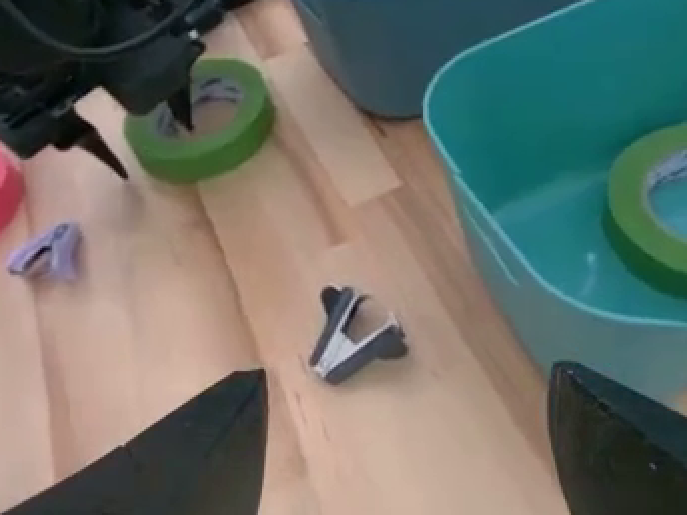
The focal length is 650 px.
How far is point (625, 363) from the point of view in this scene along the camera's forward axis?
0.873 feet

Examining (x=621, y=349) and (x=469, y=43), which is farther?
(x=469, y=43)

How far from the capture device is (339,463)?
0.345 metres

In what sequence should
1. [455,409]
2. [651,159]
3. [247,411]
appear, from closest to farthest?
[247,411] → [455,409] → [651,159]

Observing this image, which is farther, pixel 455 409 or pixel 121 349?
pixel 121 349

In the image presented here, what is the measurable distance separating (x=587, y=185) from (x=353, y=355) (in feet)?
0.626

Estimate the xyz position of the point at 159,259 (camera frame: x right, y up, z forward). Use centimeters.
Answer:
(-13.2, -0.2, 46.6)

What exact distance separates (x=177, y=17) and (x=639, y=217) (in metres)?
0.304

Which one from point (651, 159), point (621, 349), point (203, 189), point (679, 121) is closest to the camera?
point (621, 349)

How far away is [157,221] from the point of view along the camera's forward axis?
0.489 m

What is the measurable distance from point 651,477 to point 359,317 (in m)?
0.325

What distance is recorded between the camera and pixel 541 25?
13.32 inches

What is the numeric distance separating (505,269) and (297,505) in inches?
6.47

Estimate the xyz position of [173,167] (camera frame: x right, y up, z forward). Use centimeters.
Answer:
(-12.9, 6.8, 49.7)

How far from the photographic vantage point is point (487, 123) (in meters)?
0.363

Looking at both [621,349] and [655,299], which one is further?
[655,299]

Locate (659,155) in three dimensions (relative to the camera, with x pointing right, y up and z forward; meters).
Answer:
(0.193, 0.062, 0.392)

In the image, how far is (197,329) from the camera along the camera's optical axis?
0.420 metres

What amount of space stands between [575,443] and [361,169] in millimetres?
395

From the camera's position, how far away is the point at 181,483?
64 mm

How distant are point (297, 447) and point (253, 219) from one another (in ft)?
0.586

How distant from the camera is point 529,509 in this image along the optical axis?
311mm

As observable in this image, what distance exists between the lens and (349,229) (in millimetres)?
444
